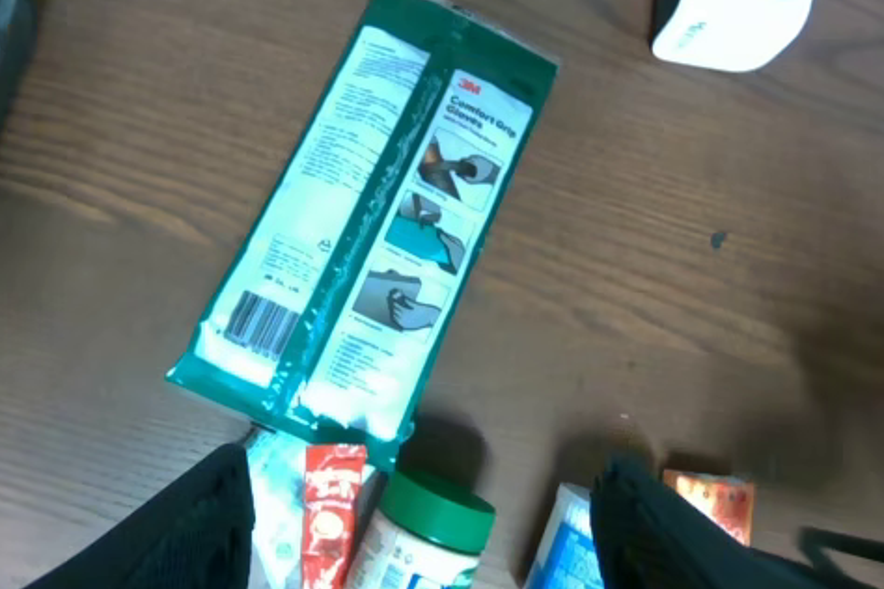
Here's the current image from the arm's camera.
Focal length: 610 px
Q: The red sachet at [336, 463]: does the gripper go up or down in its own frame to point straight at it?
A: Down
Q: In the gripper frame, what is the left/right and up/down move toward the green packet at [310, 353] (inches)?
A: 2.7 in to the left / 5.0 in down
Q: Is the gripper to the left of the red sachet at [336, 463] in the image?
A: No
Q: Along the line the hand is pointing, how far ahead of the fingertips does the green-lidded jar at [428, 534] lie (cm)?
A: 15.6 cm
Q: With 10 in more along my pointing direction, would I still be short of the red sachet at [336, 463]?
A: No
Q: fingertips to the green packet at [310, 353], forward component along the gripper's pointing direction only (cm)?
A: 22.5 cm
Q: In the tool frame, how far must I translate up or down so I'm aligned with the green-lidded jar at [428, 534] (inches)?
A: 7.7 in down
